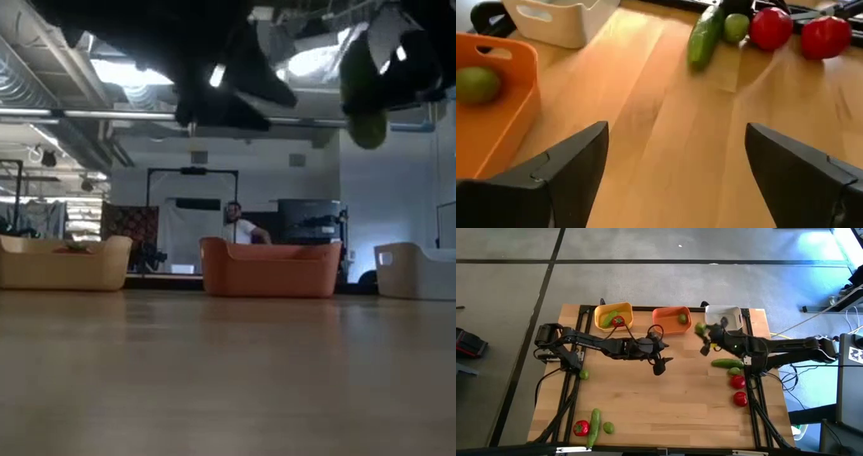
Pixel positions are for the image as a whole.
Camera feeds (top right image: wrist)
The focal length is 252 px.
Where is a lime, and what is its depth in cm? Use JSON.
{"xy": [474, 83], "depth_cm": 29.3}
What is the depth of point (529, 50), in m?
0.281
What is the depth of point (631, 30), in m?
0.440
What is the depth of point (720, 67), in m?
0.389
